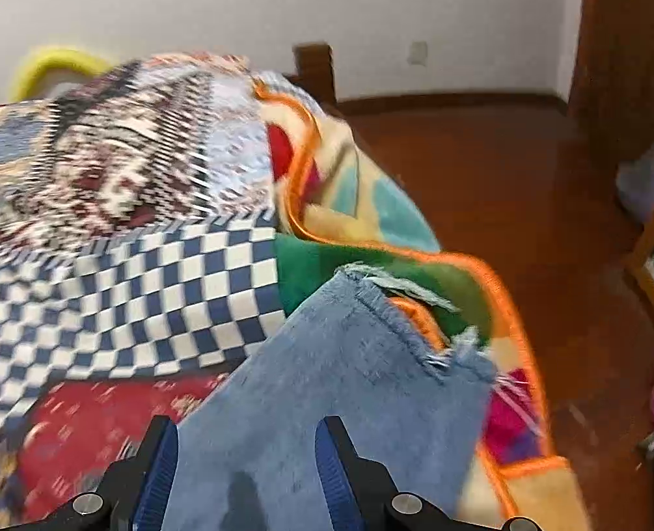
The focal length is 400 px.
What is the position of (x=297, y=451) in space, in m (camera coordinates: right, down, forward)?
(-0.011, 0.079, 0.159)

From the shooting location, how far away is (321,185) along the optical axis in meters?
0.253

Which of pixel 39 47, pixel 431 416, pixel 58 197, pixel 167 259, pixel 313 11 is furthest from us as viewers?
pixel 313 11

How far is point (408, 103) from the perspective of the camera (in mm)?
1530

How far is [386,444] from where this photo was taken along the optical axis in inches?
6.43

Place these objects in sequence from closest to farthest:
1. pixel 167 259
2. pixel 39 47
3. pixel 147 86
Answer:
pixel 167 259 → pixel 147 86 → pixel 39 47

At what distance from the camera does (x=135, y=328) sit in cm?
22.7

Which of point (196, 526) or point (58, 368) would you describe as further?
point (58, 368)

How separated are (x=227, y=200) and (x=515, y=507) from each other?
0.245 meters

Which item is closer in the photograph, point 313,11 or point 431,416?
point 431,416

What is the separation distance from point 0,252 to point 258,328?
0.216 metres

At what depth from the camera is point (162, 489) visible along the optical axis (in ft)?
0.258

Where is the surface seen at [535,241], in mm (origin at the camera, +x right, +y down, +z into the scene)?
(594, -87, 1031)

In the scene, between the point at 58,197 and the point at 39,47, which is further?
the point at 39,47

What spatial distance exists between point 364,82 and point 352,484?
1548 millimetres

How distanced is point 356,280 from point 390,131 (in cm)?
132.1

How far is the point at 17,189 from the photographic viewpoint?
0.336m

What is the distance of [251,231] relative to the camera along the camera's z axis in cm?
23.6

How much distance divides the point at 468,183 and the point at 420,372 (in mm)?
1129

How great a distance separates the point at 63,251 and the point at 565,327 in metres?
0.979

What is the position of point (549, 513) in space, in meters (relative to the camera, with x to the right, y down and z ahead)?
(0.121, 0.114, 0.152)

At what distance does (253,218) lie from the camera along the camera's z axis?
24.6 centimetres

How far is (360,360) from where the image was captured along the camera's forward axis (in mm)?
184
